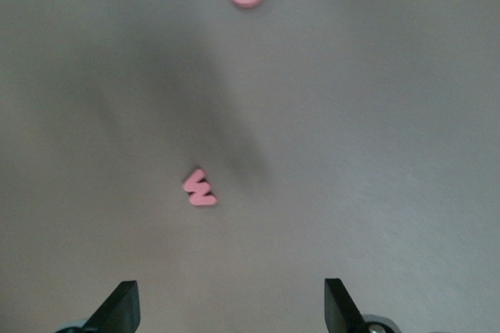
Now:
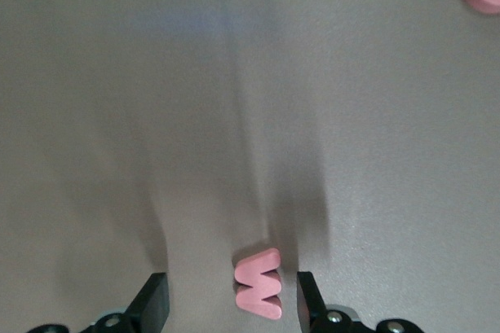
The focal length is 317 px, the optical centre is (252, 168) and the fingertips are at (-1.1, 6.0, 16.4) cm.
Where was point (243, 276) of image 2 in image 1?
[189, 188]
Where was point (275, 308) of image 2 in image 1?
[212, 199]
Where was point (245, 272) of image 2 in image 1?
[189, 185]
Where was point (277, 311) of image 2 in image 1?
[213, 200]
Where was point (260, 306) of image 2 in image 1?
[204, 200]
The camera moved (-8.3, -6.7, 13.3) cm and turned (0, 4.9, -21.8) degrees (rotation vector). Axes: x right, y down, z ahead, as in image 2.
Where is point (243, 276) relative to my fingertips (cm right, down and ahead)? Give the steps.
In image 1: (189, 188)
Lens distortion: small
Without the rotation = (189, 188) rotated by (0, -4.9, 21.8) degrees = (158, 158)
Parallax in y = 158 − 276 = -118 px
Pixels from centre = 158 − 168 = -10 px
Depth = (focal length × move down − pixels from centre × move ahead) / parallax = (317 × (-6.7) − (-10) × 13.3) / (-118) = (-2123.9 − (-133)) / (-118) = -1990.9 / (-118) = 16.9 cm
Right of the camera = (x − centre x) × depth / focal length = (243 − 252) × 16.9 / 317 = -0.5 cm
Down from the camera = (y − centre y) × depth / focal length = (276 − 168) × 16.9 / 317 = 5.8 cm
From the fingertips = (right, down, depth) − fingertips = (-0.5, 5.8, 16.9) − (-1.1, 6.0, 16.4) = (0.6, -0.2, 0.5) cm
Is that point where the fingertips would close? maybe
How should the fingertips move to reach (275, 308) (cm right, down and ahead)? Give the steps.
In image 1: (212, 199)
Lens distortion: small
Without the rotation = (212, 199) rotated by (0, -4.9, 21.8) degrees = (176, 177)
Parallax in y = 177 − 308 = -131 px
Pixels from centre = 177 − 168 = 9 px
Depth = (focal length × move down − pixels from centre × move ahead) / parallax = (317 × (-6.7) − 9 × 13.3) / (-131) = (-2123.9 − 119.7) / (-131) = -2243.6 / (-131) = 17.1 cm
Right of the camera = (x − centre x) × depth / focal length = (275 − 252) × 17.1 / 317 = 1.2 cm
Down from the camera = (y − centre y) × depth / focal length = (308 − 168) × 17.1 / 317 = 7.6 cm
From the fingertips = (right, down, depth) − fingertips = (1.2, 7.6, 17.1) − (-1.1, 6.0, 16.4) = (2.3, 1.6, 0.7) cm
Is that point where the fingertips would close? maybe
